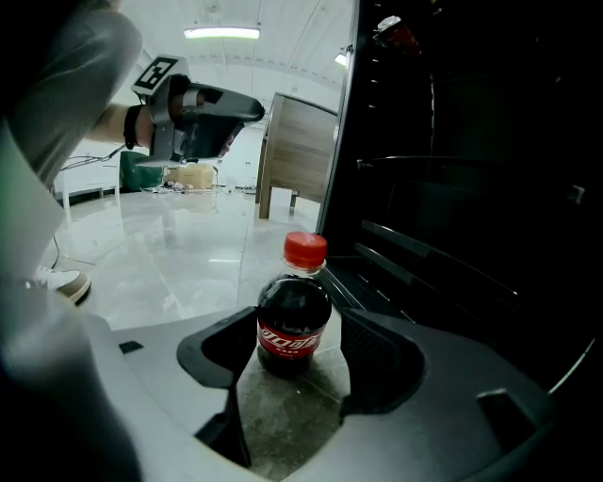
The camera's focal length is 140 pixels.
Of the two, the spot at <209, 250> and the spot at <193, 139>, the farther is the spot at <209, 250>.
The Euclidean distance from the spot at <215, 248> to the spot at <332, 132> measures ninety-six centimetres.
From the camera's viewpoint, the closer of the spot at <313, 162> and the spot at <215, 248> is the spot at <215, 248>.
